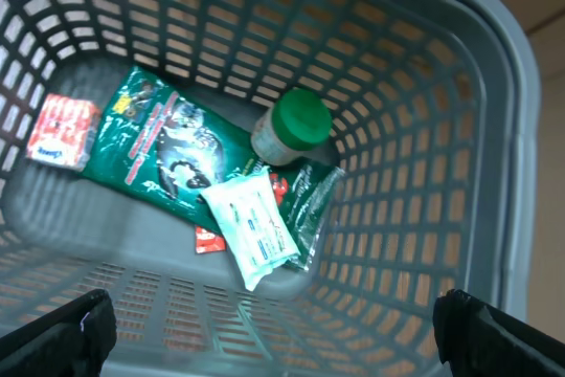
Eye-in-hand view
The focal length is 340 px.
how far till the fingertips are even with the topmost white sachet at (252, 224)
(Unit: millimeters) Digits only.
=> 253
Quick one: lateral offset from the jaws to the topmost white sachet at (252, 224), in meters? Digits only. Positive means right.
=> -0.030
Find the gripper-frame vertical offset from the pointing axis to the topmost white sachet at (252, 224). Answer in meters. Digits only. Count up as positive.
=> -0.130
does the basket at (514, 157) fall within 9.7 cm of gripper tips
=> No.
